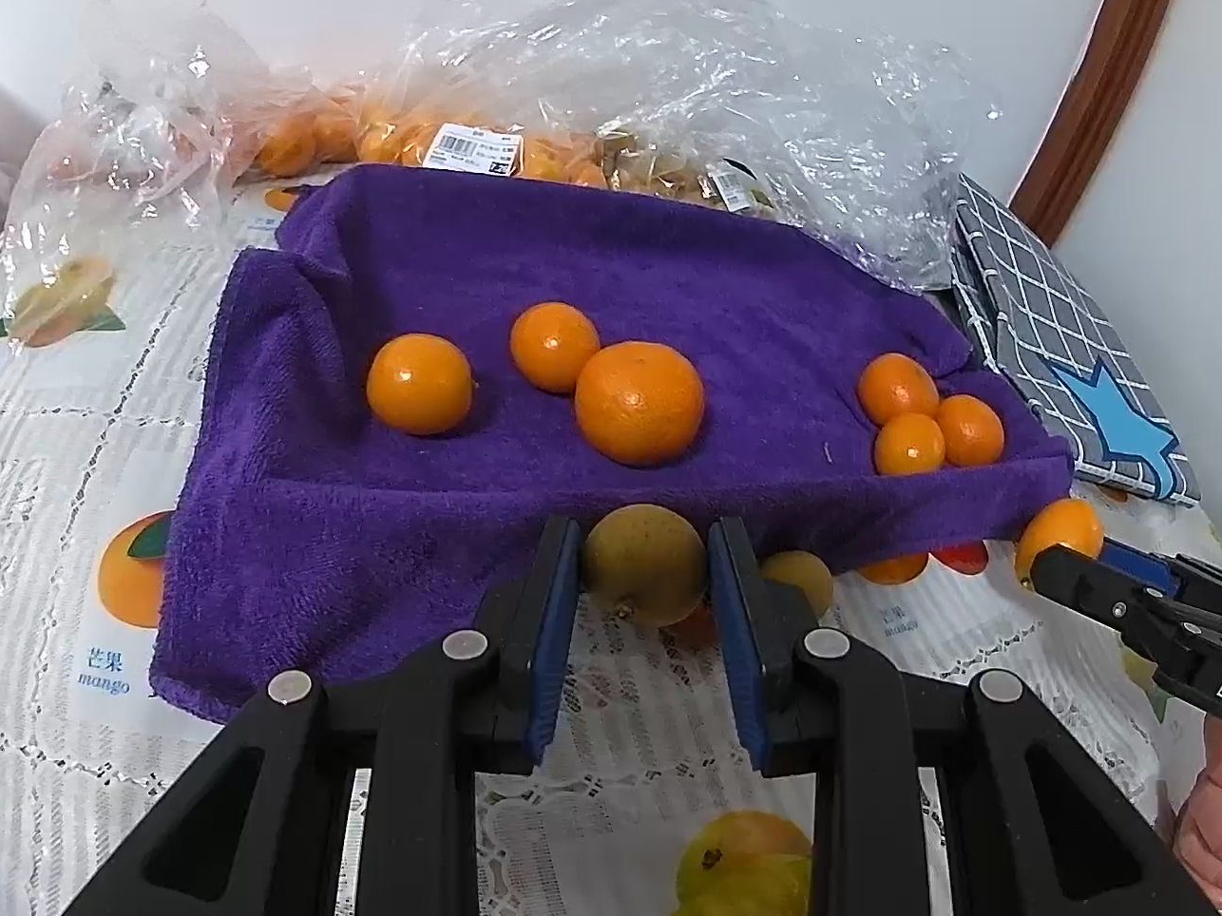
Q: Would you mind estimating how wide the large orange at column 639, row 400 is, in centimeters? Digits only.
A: 4.2
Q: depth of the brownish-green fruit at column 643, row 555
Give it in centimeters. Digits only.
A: 11.3
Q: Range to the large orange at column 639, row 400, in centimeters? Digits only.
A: 18.2
